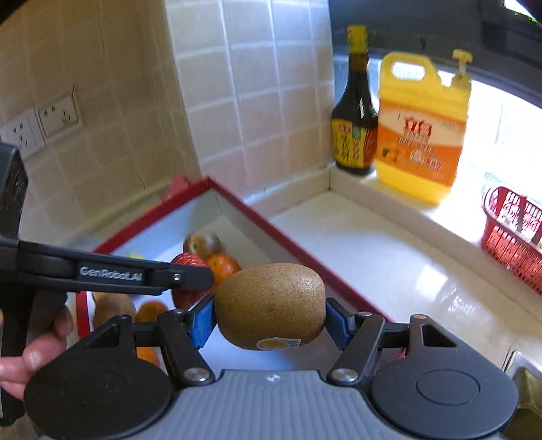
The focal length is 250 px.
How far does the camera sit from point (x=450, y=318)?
0.244 metres
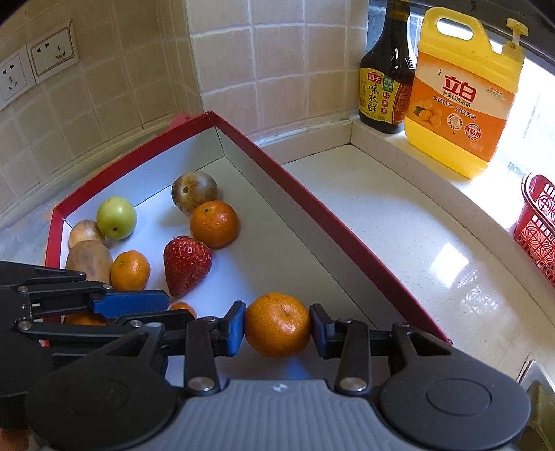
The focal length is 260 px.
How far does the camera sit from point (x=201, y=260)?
0.187 metres
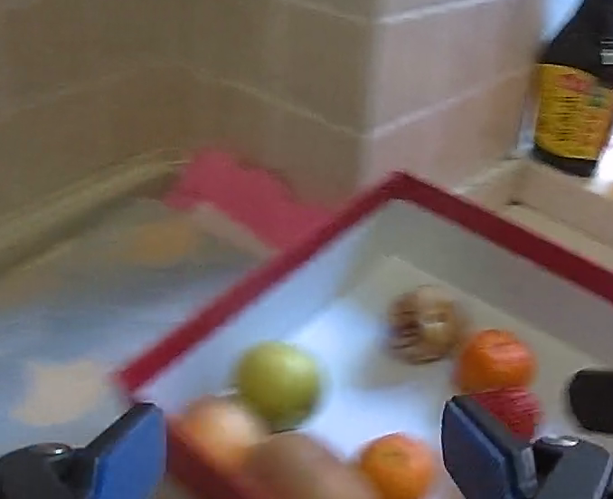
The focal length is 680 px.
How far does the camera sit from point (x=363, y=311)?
0.411 metres
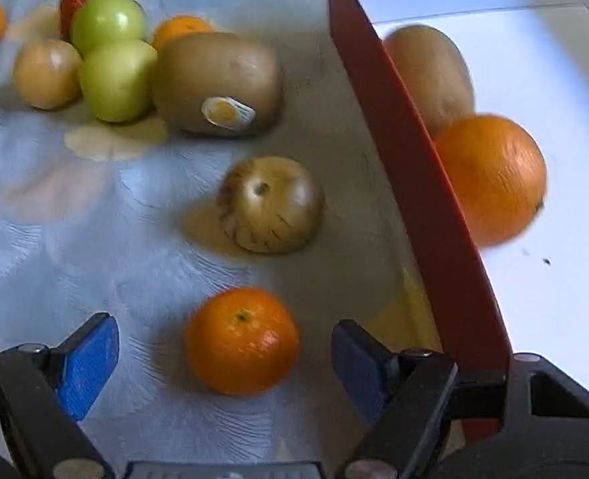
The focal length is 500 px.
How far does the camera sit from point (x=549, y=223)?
0.228 metres
